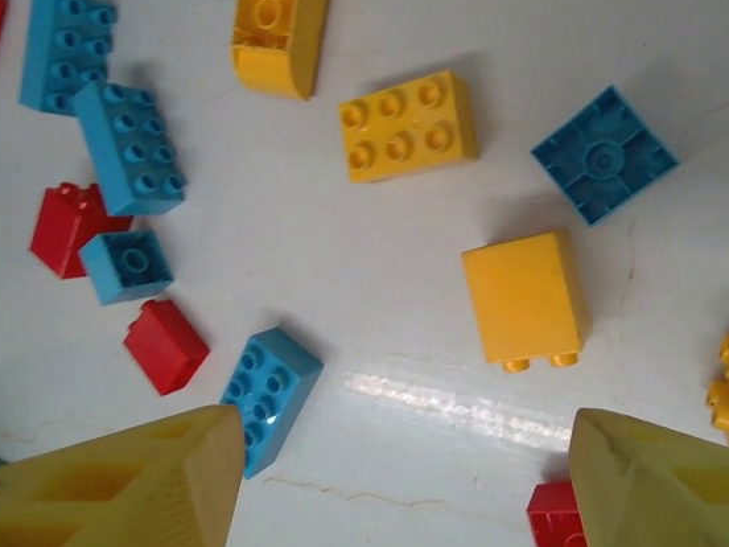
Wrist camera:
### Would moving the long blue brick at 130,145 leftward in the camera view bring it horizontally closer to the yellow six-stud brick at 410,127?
No.

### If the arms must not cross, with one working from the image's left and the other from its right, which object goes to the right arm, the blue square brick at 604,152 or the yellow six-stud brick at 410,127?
The blue square brick.

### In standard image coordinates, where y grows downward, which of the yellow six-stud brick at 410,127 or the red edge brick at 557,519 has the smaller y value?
The yellow six-stud brick.

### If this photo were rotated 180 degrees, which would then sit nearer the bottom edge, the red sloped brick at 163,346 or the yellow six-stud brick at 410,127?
The yellow six-stud brick.

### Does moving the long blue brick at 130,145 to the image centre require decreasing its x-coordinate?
No.

